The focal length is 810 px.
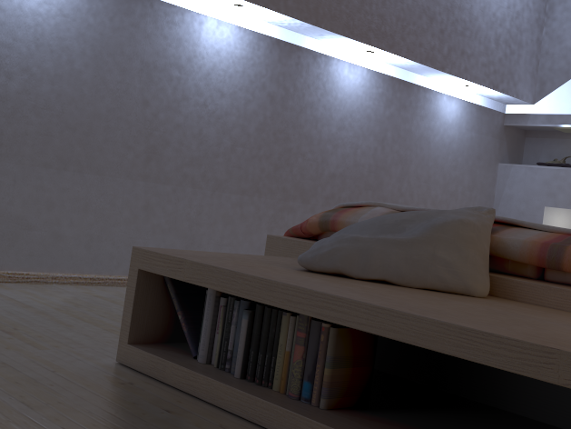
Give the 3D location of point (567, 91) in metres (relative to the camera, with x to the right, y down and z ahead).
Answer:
(1.88, -0.82, 5.25)

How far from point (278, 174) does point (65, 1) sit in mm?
1409

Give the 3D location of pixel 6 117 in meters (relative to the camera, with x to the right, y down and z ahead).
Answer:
(-1.11, -0.39, 3.27)

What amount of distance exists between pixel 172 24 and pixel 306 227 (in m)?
1.49

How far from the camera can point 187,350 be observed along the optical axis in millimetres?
2140

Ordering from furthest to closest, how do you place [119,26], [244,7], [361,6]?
[361,6]
[244,7]
[119,26]

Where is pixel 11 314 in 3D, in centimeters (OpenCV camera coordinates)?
(-88, 32, 266)

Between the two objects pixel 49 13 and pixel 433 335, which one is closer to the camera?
pixel 433 335

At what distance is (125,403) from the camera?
1.77 metres

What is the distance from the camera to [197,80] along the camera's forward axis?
3847 millimetres

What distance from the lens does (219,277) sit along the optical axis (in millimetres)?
1865

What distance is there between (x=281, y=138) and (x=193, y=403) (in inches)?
99.9

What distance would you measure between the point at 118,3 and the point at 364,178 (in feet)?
5.94

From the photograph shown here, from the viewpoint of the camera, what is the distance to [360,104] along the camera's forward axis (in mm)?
4609

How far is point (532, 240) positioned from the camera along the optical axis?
2.10m

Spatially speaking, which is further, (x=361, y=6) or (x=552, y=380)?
(x=361, y=6)

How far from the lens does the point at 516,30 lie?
17.1 feet

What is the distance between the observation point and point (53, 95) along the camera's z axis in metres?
3.38

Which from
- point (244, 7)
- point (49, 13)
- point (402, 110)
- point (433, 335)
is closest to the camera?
point (433, 335)

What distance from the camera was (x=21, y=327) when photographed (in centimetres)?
246

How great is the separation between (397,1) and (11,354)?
3.06 m

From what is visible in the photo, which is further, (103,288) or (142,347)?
(103,288)

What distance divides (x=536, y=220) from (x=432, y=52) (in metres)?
1.47
